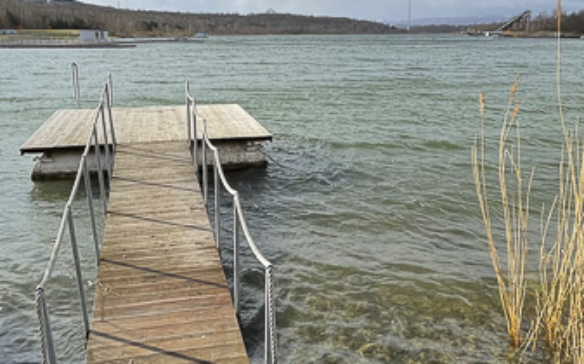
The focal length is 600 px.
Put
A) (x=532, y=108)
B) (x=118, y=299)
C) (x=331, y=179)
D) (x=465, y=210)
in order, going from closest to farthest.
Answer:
(x=118, y=299), (x=465, y=210), (x=331, y=179), (x=532, y=108)

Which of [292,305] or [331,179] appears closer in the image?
[292,305]

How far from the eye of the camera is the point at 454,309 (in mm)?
5787

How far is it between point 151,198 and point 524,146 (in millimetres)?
10350

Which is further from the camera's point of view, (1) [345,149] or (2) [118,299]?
(1) [345,149]

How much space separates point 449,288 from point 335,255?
1510 millimetres

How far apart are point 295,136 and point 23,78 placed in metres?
22.0

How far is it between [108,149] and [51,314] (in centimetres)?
469

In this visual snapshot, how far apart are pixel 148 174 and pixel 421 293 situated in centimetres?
427

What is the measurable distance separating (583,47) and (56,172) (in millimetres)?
74761

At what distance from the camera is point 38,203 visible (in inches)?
369

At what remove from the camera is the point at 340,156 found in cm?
1274

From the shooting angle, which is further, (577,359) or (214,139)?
(214,139)

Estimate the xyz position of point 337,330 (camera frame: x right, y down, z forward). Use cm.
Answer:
(41, 137, 539)

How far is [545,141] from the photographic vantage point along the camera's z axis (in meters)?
15.2

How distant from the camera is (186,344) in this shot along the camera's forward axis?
14.4 ft

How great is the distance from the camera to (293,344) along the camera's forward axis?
514cm

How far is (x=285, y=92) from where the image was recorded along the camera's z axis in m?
24.2

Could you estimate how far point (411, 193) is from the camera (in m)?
10.1

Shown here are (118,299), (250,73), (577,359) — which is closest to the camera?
(577,359)

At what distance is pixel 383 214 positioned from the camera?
893cm

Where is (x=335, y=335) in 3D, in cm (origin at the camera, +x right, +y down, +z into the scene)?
(39, 139, 529)

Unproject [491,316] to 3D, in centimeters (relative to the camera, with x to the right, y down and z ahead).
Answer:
(189, 129, 563)
